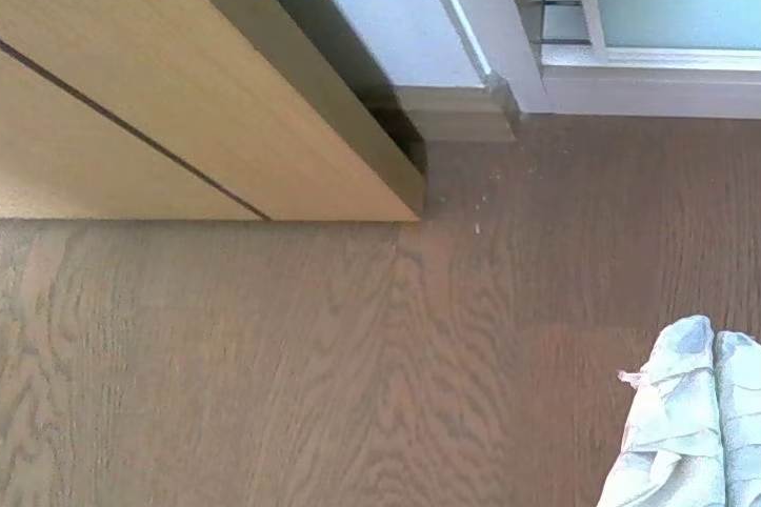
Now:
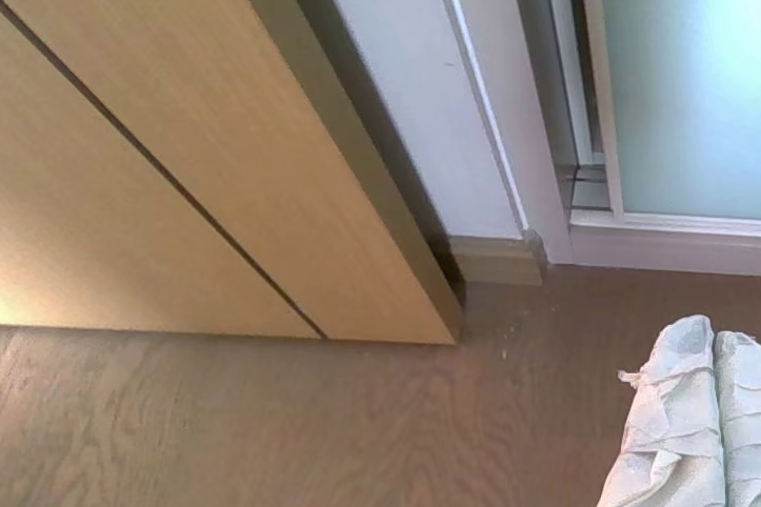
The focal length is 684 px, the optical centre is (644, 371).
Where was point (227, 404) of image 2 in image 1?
[172, 301]
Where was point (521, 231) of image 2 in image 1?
[482, 78]
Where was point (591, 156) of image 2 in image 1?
out of view
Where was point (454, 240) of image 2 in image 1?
[402, 92]
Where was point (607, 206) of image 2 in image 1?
[586, 39]
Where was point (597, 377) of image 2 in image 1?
[586, 252]
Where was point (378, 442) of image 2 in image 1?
[345, 338]
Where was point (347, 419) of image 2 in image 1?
[308, 313]
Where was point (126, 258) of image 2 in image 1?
out of view
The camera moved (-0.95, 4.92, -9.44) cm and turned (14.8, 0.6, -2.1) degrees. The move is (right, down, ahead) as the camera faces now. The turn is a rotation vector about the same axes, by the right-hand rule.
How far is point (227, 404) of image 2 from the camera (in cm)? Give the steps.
In image 1: (172, 301)
Lens distortion: too large to triangulate
Depth ≈ 75.4 cm
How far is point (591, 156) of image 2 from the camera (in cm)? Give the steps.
In image 1: out of view, so can't triangulate
Depth ≈ 79.5 cm
